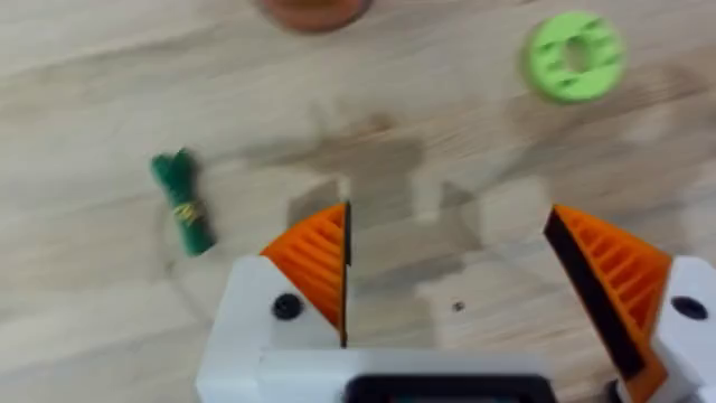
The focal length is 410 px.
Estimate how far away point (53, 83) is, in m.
0.383
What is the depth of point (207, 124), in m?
0.395
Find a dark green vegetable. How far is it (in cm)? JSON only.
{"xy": [181, 202], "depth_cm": 37.6}
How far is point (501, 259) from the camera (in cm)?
42.0
